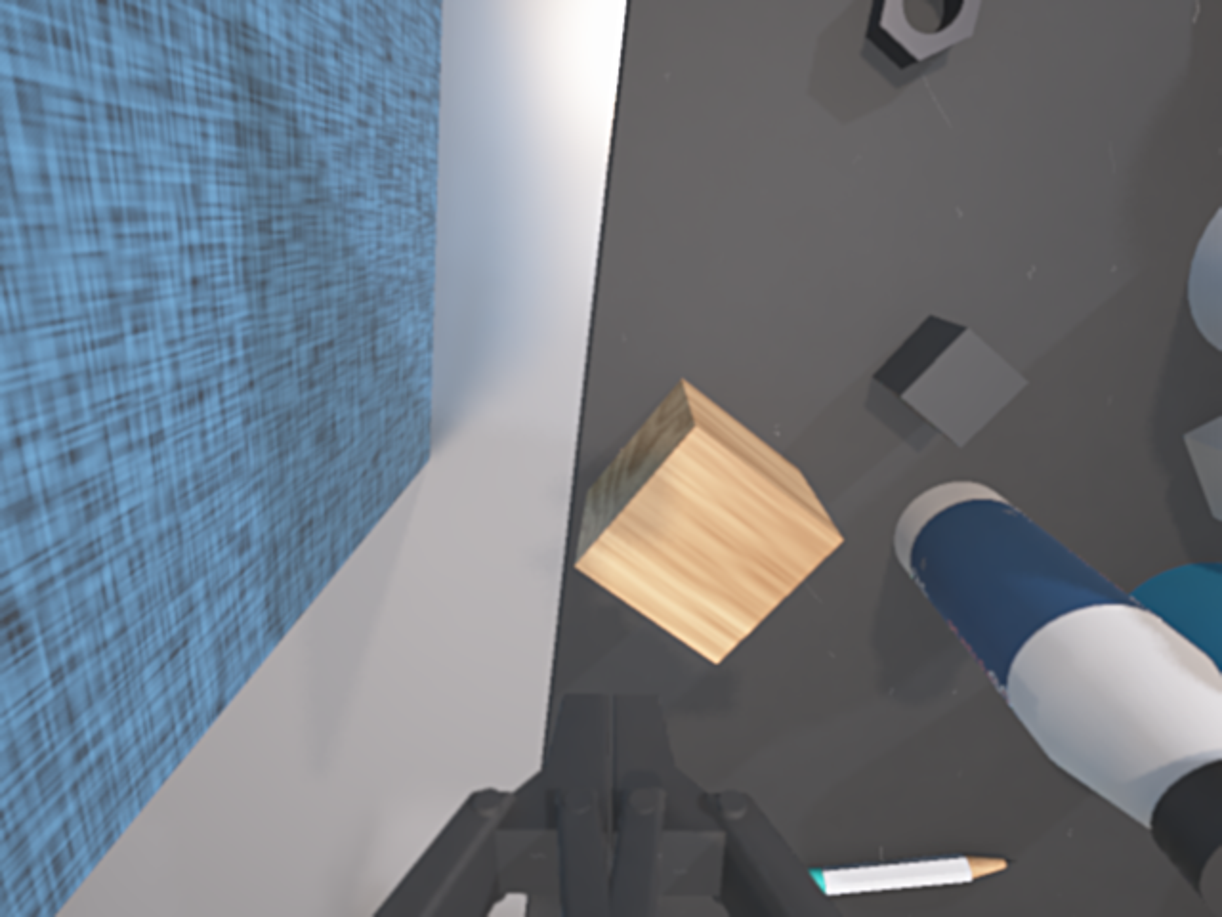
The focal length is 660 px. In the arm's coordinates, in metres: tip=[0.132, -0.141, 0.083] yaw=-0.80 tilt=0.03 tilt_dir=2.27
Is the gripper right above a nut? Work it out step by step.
Nut: pixel (911, 44)
Spot straight below the gripper: (617, 576)
Error right in the image ≈ 0.081 m
Error up in the image ≈ 0.148 m
Image right, in the arm's axes = (cos(yaw), sin(yaw)) = (cos(-0.80), sin(-0.80)) = (0.697, -0.717)
Image up, in the arm's axes = (-sin(yaw), cos(yaw)) = (0.717, 0.697)
Move = error right × image right + error up × image up = 0.081 × (0.697, -0.717) + 0.148 × (0.717, 0.697) = (0.163, 0.045) m
New position = tip + move = (0.132, -0.141) + (0.163, 0.045) = (0.295, -0.096) m
Distance to move = √(0.163² + 0.045²) = 0.169 m
Lined up (within 0.02 m)? 0.169 ≥ 0.02, so no
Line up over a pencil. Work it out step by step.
Pencil: pixel (904, 872)
Spot straight below the gripper: (617, 576)
Error right in the image ≈ 0.133 m
Error up in the image ≈ -0.180 m
Image right, in the arm's axes = (cos(yaw), sin(yaw)) = (cos(-0.80), sin(-0.80)) = (0.697, -0.717)
Image up, in the arm's axes = (-sin(yaw), cos(yaw)) = (0.717, 0.697)
Move = error right × image right + error up × image up = 0.133 × (0.697, -0.717) + (-0.180) × (0.717, 0.697) = (-0.036, -0.221) m
New position = tip + move = (0.132, -0.141) + (-0.036, -0.221) = (0.096, -0.362) m
Distance to move = √((-0.036)² + (-0.221)²) = 0.224 m
Lined up before the move (within 0.02 m)? 0.224 ≥ 0.02, so no
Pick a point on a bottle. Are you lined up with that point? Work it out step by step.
Bottle: pixel (1079, 667)
Spot straight below the gripper: (617, 576)
Error right in the image ≈ 0.111 m
Error up in the image ≈ 0.002 m
Image right, in the arm's axes = (cos(yaw), sin(yaw)) = (cos(-0.80), sin(-0.80)) = (0.697, -0.717)
Image up, in the arm's axes = (-sin(yaw), cos(yaw)) = (0.717, 0.697)
Move = error right × image right + error up × image up = 0.111 × (0.697, -0.717) + 0.002 × (0.717, 0.697) = (0.079, -0.078) m
New position = tip + move = (0.132, -0.141) + (0.079, -0.078) = (0.211, -0.219) m
Distance to move = √(0.079² + (-0.078)²) = 0.111 m
Lined up (within 0.02 m)? 0.111 ≥ 0.02, so no
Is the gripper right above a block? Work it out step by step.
Block: pixel (949, 379)
Spot straight below the gripper: (617, 576)
Error right in the image ≈ 0.102 m
Error up in the image ≈ 0.056 m
Image right, in the arm's axes = (cos(yaw), sin(yaw)) = (cos(-0.80), sin(-0.80)) = (0.697, -0.717)
Image up, in the arm's axes = (-sin(yaw), cos(yaw)) = (0.717, 0.697)
Move = error right × image right + error up × image up = 0.102 × (0.697, -0.717) + 0.056 × (0.717, 0.697) = (0.111, -0.034) m
New position = tip + move = (0.132, -0.141) + (0.111, -0.034) = (0.243, -0.175) m
Distance to move = √(0.111² + (-0.034)²) = 0.116 m
Lined up (within 0.02 m)? 0.116 ≥ 0.02, so no
